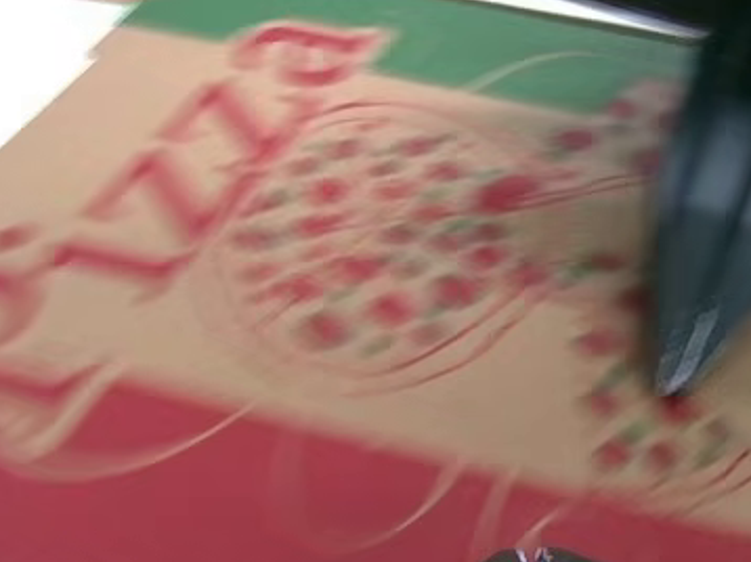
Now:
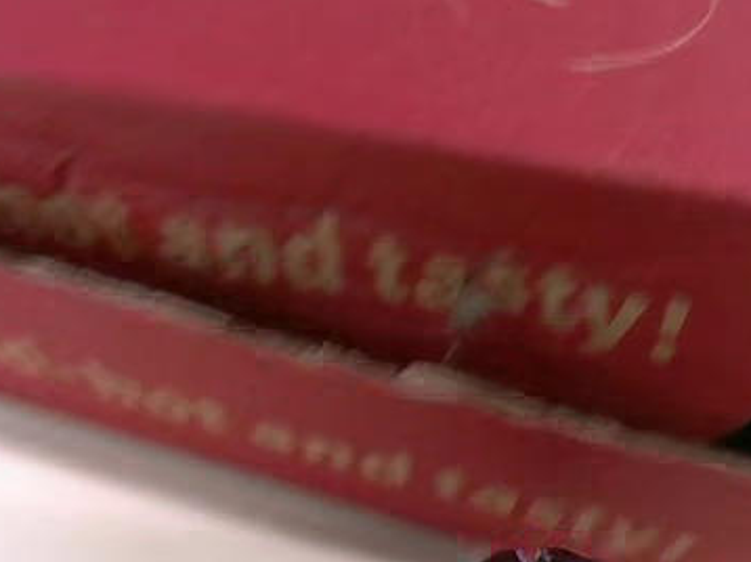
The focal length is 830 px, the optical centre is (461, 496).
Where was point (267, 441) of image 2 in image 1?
out of view
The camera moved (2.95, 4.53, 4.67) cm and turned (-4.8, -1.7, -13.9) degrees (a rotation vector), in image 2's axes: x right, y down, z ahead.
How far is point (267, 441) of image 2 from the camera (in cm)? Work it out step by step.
Same point in image 1: out of view, so can't triangulate
Depth ≈ 10.6 cm
